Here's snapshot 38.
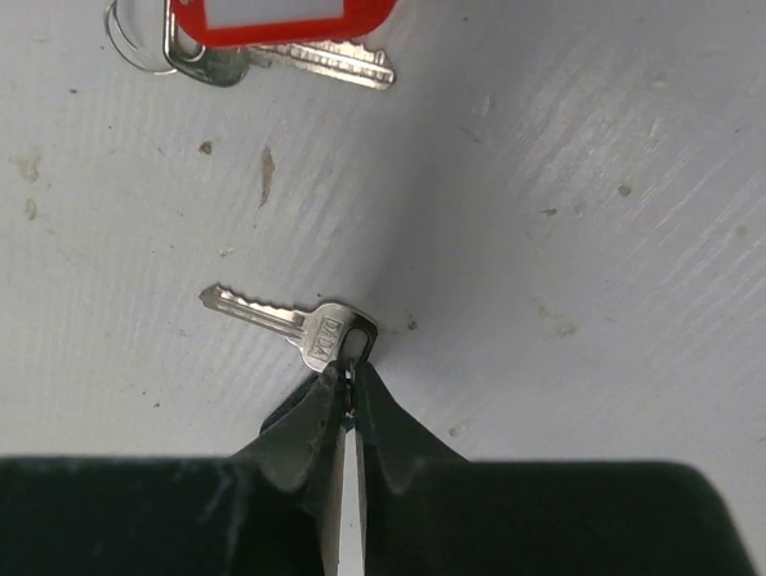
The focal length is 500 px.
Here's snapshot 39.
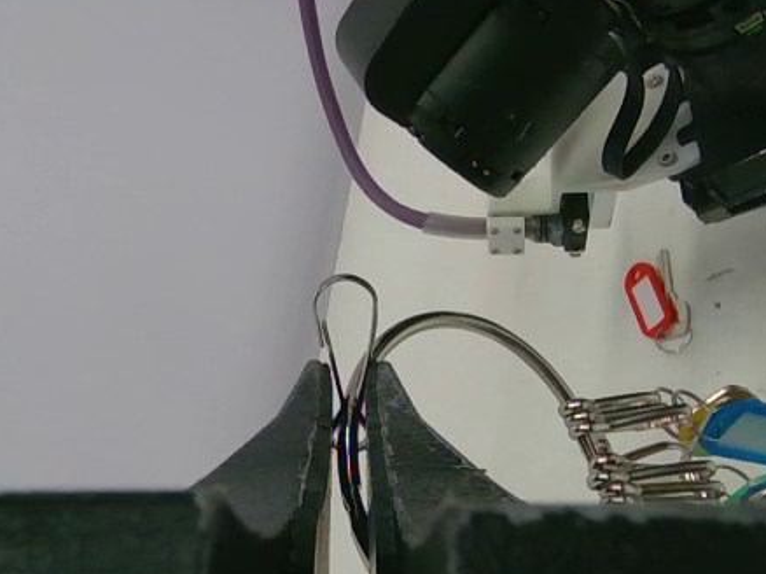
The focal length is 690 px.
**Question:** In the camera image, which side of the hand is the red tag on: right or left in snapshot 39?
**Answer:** right

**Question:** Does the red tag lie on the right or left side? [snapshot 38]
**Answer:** left

